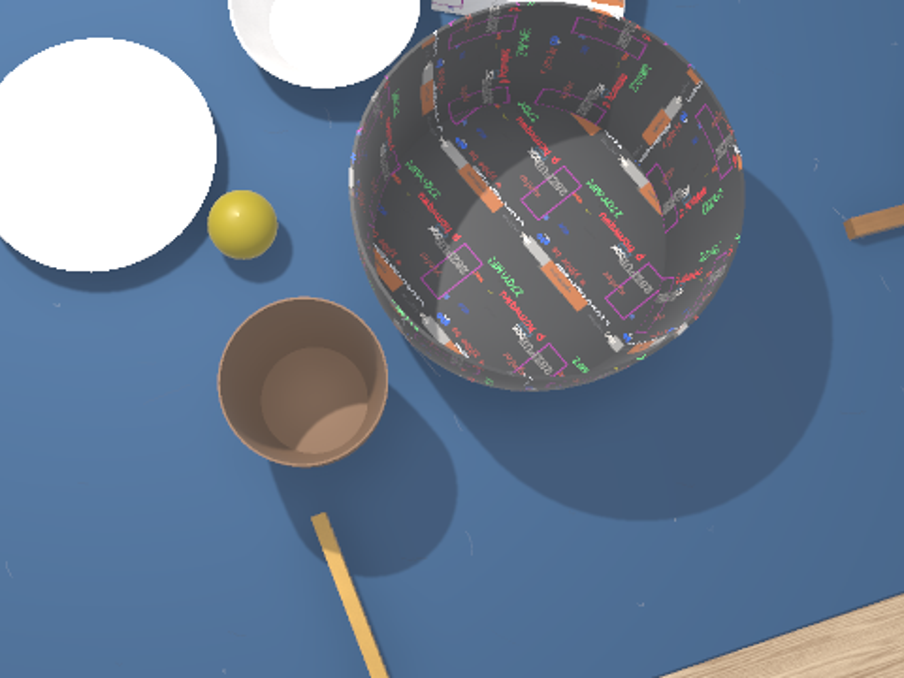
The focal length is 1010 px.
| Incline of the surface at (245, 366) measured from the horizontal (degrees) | 82 degrees |
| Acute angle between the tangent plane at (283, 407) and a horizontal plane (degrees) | 0 degrees |
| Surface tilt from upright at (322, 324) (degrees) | 8 degrees |
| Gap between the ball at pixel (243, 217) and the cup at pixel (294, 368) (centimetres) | 5.4 centimeters |
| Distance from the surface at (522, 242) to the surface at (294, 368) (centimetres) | 16.5 centimeters |
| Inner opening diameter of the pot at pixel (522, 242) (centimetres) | 20.6 centimeters |
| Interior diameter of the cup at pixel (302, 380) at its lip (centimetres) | 8.9 centimeters |
